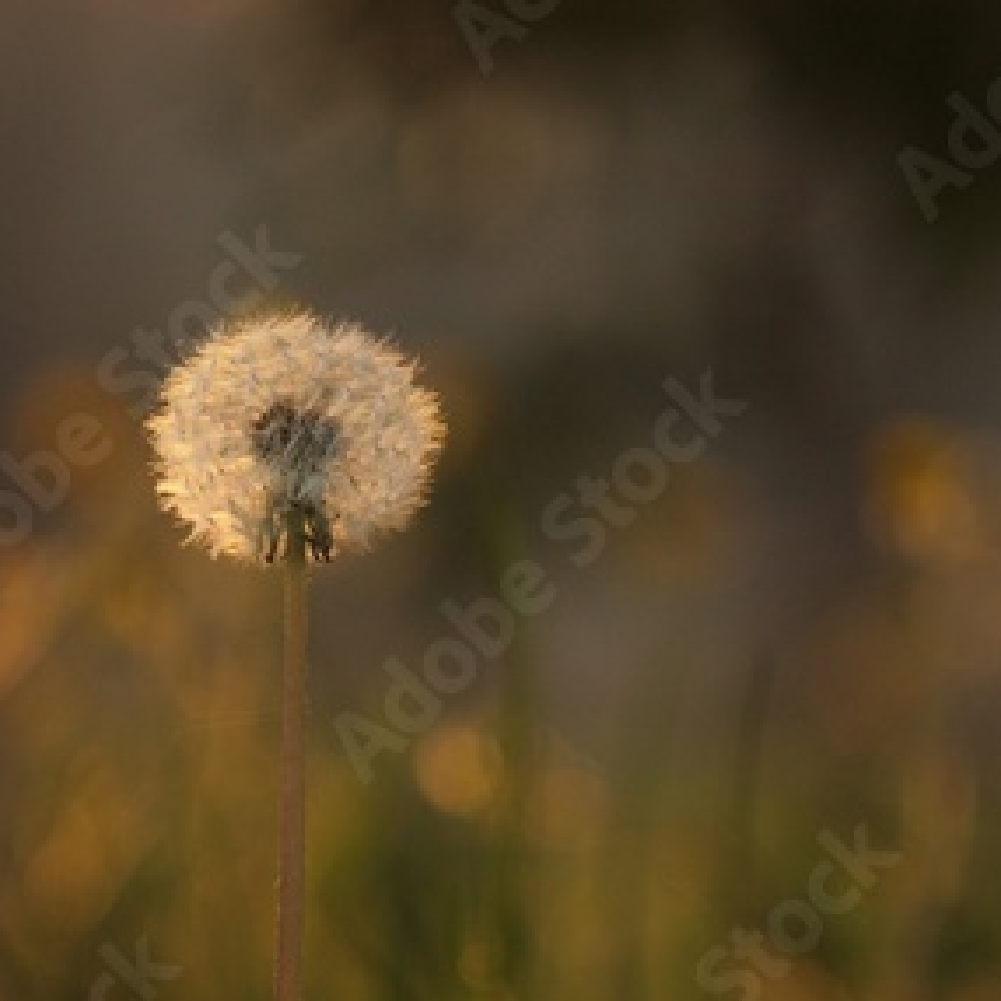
Operator: how wide would u say the white dandelion puff near <292, 439> is
[1] 25 mm
[2] 45 mm
Robot: 2
Operator: depth from camera for the white dandelion puff near <292, 439>
[1] 566 mm
[2] 1082 mm
[3] 3961 mm
[4] 2070 mm
Robot: 1
